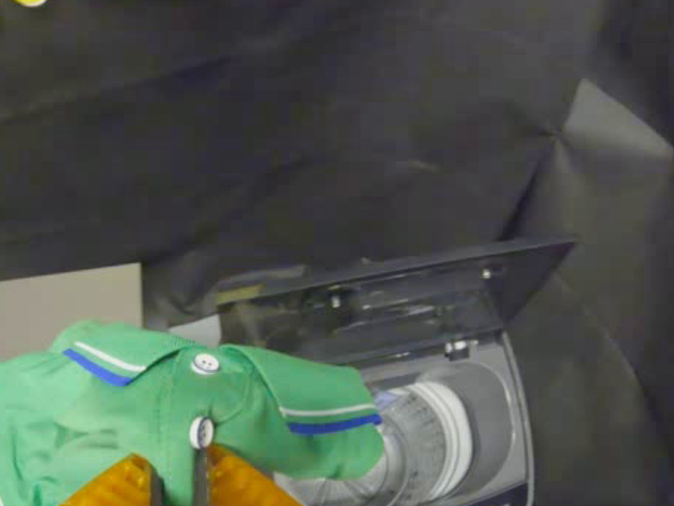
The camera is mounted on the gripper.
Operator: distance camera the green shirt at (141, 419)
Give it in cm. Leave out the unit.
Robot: 13.0
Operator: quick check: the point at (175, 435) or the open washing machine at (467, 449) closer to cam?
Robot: point at (175, 435)
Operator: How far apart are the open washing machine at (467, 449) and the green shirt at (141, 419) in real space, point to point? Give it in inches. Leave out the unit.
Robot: 21.6
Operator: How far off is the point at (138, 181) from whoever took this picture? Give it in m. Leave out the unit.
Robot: 0.723
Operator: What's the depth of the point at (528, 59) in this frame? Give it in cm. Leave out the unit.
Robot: 66.1
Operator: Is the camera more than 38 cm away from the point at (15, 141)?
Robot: Yes.
